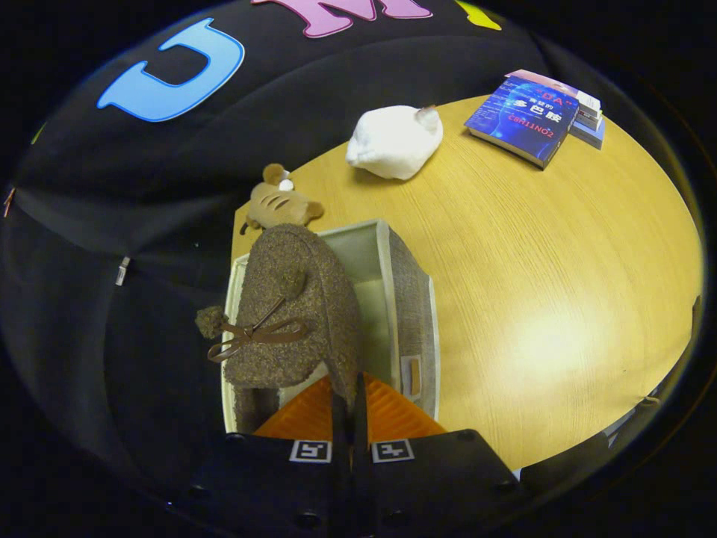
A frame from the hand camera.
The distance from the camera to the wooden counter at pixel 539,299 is 248 millimetres.
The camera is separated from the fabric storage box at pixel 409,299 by 191 millimetres.
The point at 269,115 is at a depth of 433 millimetres.
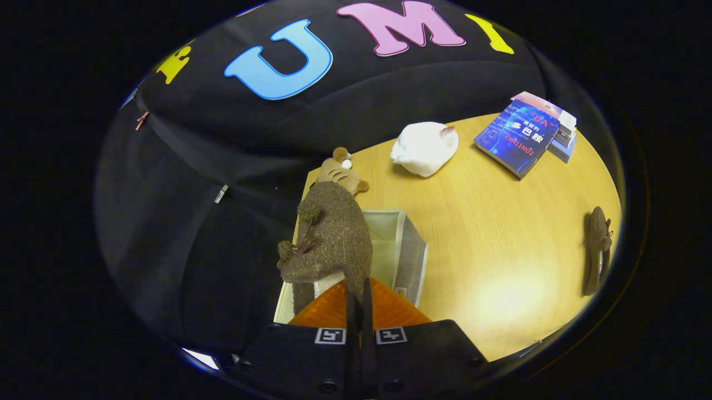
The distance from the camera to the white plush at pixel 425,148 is 370 millimetres.
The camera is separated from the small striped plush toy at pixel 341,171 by 546 millimetres.
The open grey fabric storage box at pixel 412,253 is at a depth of 264 millimetres.
